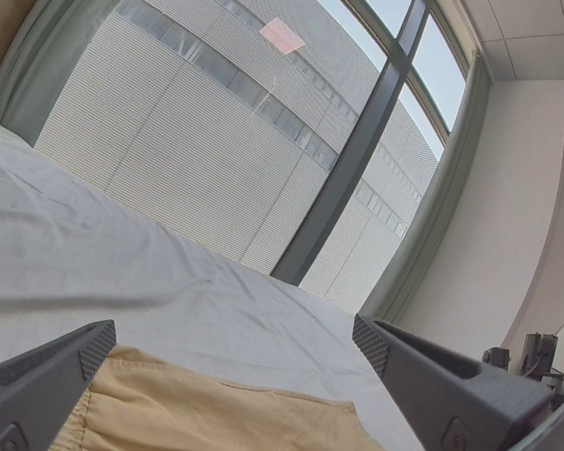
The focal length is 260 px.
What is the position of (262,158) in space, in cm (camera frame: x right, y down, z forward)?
(-9.2, -33.2, 125.1)

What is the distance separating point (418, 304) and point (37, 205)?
2.256 m

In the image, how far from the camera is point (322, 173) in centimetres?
148.3

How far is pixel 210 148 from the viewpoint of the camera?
3.584ft

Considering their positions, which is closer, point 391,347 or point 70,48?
point 391,347

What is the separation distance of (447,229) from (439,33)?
1.701 m

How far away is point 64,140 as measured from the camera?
2.445 ft

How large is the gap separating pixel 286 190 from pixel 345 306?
934 mm

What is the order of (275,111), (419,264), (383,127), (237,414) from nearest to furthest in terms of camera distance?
1. (237,414)
2. (275,111)
3. (383,127)
4. (419,264)

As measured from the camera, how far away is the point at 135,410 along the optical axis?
0.535 feet

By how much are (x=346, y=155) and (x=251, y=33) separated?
858 millimetres

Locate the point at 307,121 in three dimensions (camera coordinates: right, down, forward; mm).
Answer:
(154, -557, 1334)

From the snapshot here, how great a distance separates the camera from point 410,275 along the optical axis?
184.3cm

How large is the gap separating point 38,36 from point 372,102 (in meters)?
1.735

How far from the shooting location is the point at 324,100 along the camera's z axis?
1353 mm

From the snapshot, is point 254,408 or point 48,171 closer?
point 254,408

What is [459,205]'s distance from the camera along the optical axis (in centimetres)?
197.0

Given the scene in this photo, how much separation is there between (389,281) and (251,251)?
101.9 cm

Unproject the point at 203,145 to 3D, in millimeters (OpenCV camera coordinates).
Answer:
(-345, -361, 1072)

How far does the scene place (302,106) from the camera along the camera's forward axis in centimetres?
128.9

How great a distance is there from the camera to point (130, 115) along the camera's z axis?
0.865 m

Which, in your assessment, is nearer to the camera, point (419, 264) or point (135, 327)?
point (135, 327)

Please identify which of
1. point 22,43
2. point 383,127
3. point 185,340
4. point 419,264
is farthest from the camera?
point 419,264
